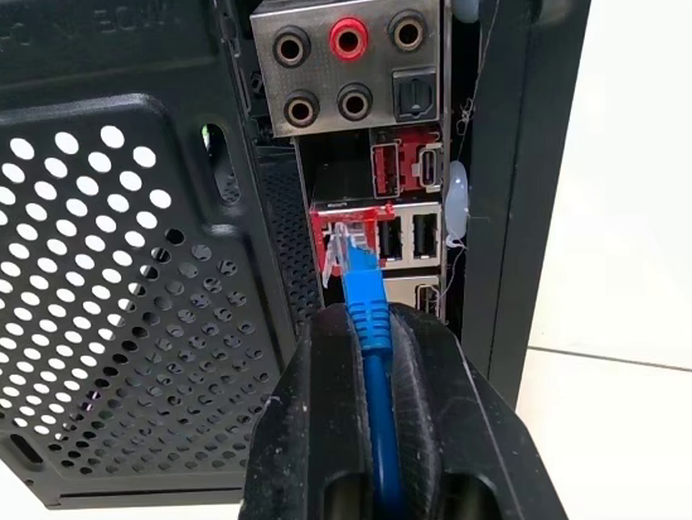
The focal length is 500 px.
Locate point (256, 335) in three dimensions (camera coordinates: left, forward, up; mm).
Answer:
(26, 141, -22)

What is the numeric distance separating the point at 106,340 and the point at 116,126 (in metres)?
0.067

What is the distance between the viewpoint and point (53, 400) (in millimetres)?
156

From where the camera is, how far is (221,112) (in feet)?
0.338

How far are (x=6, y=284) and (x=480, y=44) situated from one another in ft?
0.423

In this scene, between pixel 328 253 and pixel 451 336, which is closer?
pixel 451 336

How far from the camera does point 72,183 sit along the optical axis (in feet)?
0.359

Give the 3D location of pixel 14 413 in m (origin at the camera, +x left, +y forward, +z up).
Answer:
(0.112, 0.158, -0.052)

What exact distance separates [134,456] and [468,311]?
131mm

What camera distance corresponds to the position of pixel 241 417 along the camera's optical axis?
0.164 m

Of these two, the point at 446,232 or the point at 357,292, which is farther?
the point at 446,232

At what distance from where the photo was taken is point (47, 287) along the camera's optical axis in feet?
0.418

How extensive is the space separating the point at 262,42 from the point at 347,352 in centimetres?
6.2

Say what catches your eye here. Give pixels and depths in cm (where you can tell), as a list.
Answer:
- blue ethernet cable (369, 340)
- port (322, 226): 12.1 cm

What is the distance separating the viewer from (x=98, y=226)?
0.117 metres

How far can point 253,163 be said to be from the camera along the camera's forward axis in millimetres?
110

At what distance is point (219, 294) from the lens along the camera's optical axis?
0.131m

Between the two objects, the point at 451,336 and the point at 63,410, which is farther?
the point at 63,410
